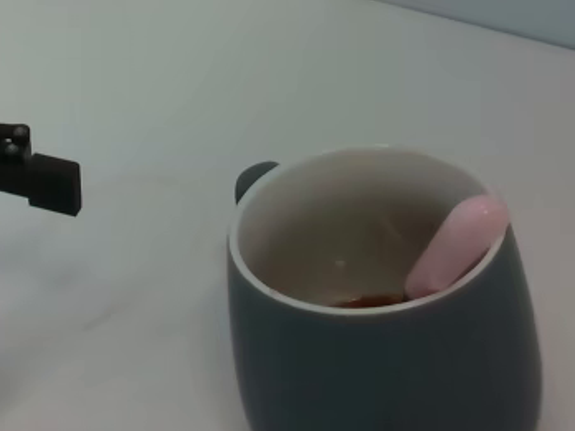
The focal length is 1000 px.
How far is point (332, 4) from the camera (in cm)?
60.4
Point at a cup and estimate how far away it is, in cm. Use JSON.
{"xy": [389, 339], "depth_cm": 25.9}
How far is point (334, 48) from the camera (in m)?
0.56
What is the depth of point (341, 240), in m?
0.33
